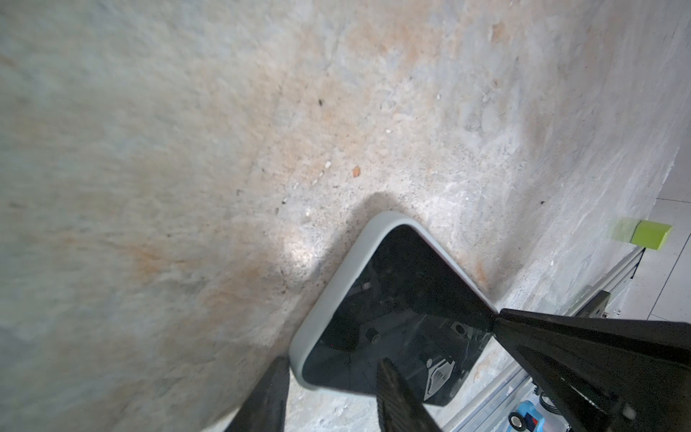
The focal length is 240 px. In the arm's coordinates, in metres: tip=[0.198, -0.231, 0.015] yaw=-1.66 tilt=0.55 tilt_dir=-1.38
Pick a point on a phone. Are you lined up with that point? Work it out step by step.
Phone: at (401, 308)
Going straight down, the gripper lands at: (328, 366)
Error right in the image ≈ 0.037 m
Error up in the image ≈ 0.013 m
Image right, in the arm's axes = (cos(yaw), sin(yaw)) = (cos(-1.66), sin(-1.66)) = (-0.089, -0.996)
Image up, in the arm's axes = (-sin(yaw), cos(yaw)) = (0.996, -0.089)
Move = error right * image right + error up * image up = 0.037 * (-0.089, -0.996) + 0.013 * (0.996, -0.089) = (0.010, -0.038) m
Goal = tip + move = (0.198, -0.231) + (0.010, -0.038) = (0.208, -0.269) m
Length of the move = sqrt(0.010^2 + (-0.038)^2) = 0.039 m
Lined up (within 0.02 m)? 0.039 >= 0.02, so no
